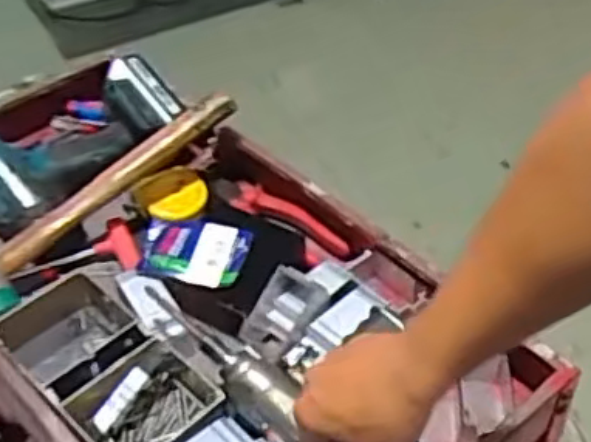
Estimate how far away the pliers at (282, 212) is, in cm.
90.2
